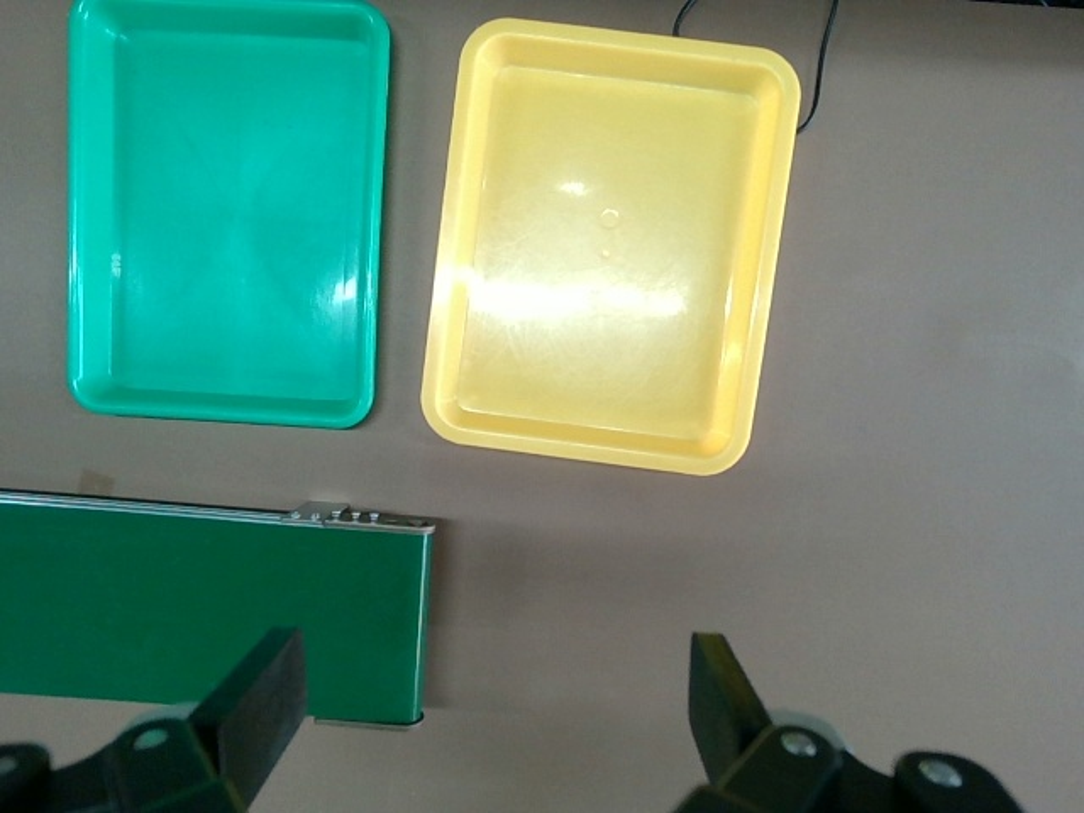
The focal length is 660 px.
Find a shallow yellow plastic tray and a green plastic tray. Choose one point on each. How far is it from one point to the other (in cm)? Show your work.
Shallow yellow plastic tray: at (771, 254), depth ≈ 51.0 cm
Green plastic tray: at (229, 398), depth ≈ 54.7 cm
Gap in the image plane ≈ 45.5 cm
Depth gap = 54.7 − 51.0 = 3.7 cm
Straight-line distance = √(gap in the image plane² + depth gap²) = √(45.5² + 3.7²) = 45.7 cm
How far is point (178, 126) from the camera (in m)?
0.539
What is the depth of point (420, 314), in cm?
54.6
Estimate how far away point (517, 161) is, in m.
0.535
